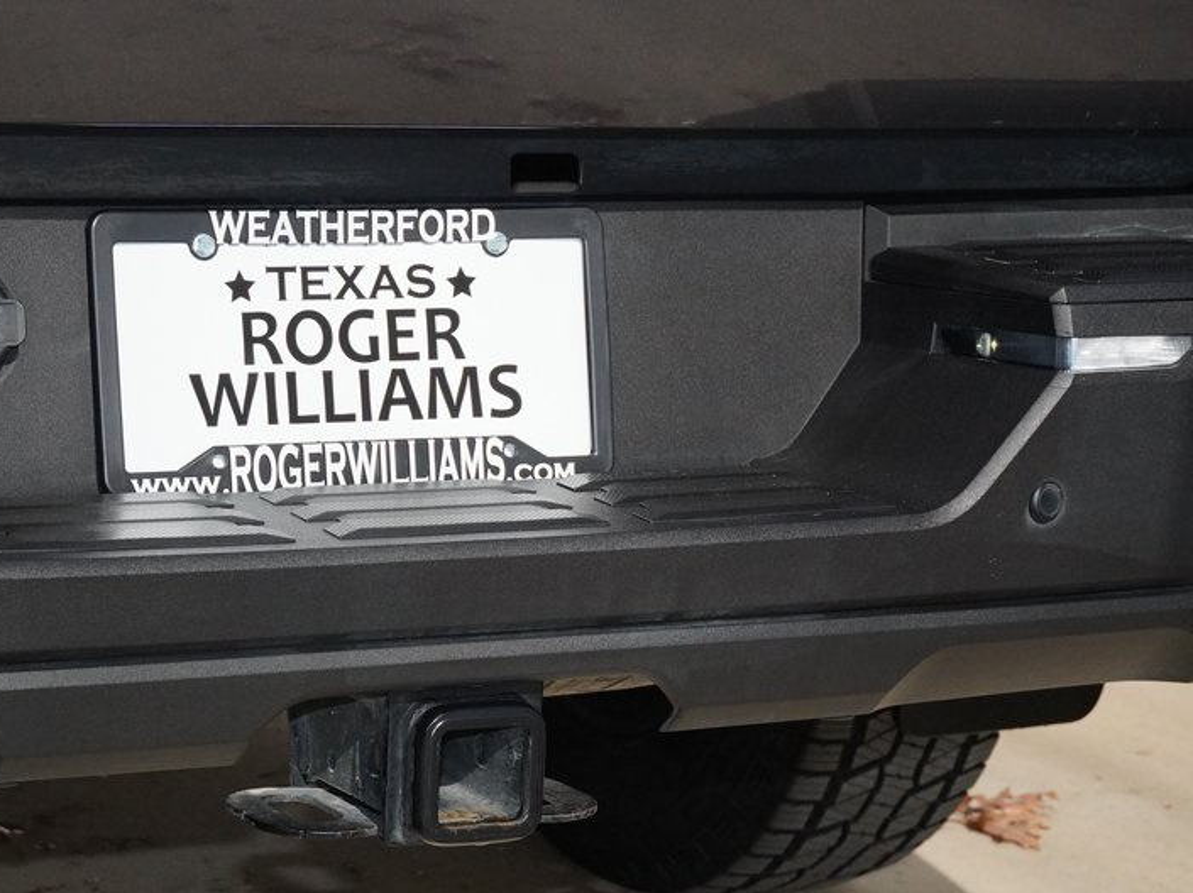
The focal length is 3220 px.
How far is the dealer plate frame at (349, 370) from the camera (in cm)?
181.5
